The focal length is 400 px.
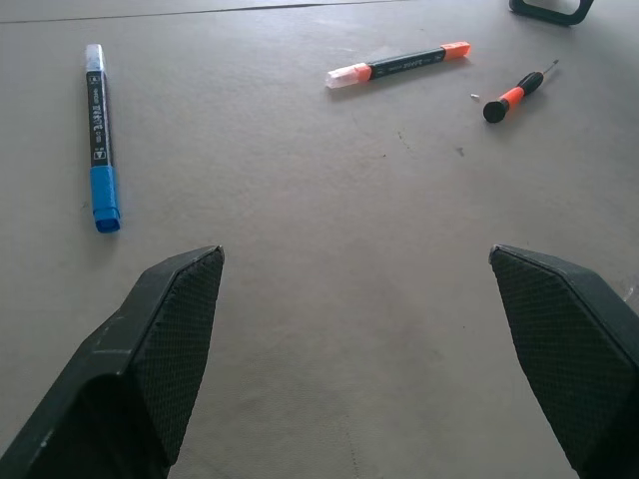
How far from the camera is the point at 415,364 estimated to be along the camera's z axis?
14.4 centimetres

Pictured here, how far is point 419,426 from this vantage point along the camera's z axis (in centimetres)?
13.2

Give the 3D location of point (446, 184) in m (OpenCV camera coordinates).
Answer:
(0.065, -0.028, 0.206)

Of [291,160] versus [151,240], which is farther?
[291,160]

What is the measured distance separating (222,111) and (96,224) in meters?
0.093

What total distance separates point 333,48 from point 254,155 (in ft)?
0.424

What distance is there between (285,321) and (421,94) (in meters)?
0.185

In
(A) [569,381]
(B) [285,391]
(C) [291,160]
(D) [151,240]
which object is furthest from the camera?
(C) [291,160]

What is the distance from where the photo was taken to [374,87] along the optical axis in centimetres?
25.3

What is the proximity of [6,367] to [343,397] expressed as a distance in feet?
0.351

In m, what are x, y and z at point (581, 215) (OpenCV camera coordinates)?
(0.137, -0.012, 0.207)

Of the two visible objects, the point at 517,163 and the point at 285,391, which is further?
the point at 517,163

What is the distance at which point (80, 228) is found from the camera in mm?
156

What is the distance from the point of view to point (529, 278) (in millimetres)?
83

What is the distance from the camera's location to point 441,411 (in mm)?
135

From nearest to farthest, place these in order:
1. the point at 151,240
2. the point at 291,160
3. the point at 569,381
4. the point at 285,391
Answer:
the point at 569,381 → the point at 285,391 → the point at 151,240 → the point at 291,160

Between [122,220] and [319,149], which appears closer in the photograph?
[122,220]

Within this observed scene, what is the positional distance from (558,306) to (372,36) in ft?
0.920

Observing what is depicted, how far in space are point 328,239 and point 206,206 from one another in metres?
0.055

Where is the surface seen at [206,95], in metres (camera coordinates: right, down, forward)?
(-0.064, -0.079, 0.219)

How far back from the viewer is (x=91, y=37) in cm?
23.5

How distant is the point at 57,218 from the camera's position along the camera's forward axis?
6.20 inches

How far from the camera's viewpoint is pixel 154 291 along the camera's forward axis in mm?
69
